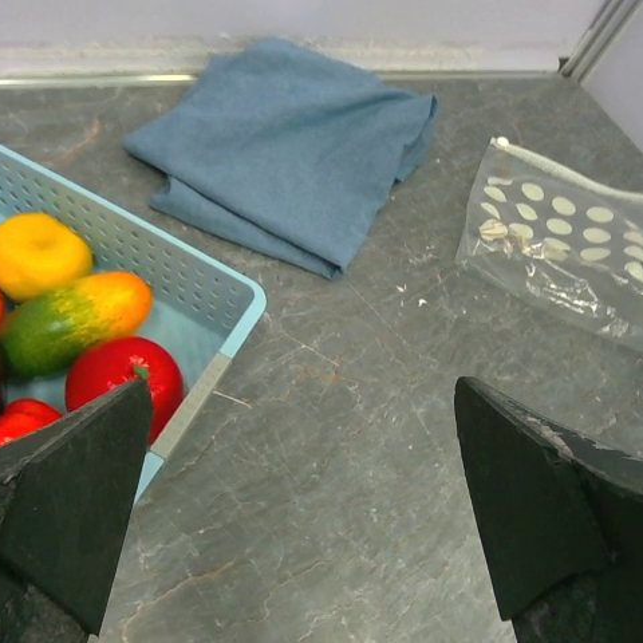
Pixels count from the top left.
Input: Viewed upside down, would the red fruit near (114, 362) look higher in the photo than the yellow fruit near (36, 255)? Answer in JSON.
Output: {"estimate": "yes"}
Input: To approach the red fruit near (114, 362) from its side facing away from the gripper, should you come in from the left or right, in the camera's view? Answer in JSON.
Output: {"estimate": "left"}
Input: Tapping the yellow fruit near (36, 255) on its right edge sends it which way, toward the centre or away from the centre of the image? Answer in JSON.
Output: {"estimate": "away from the centre"}
Input: If a horizontal line sweeps down the photo from its top edge, which would it touch first, the red fruit near (114, 362) or the yellow fruit near (36, 255)? Answer in JSON.
Output: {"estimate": "the yellow fruit"}
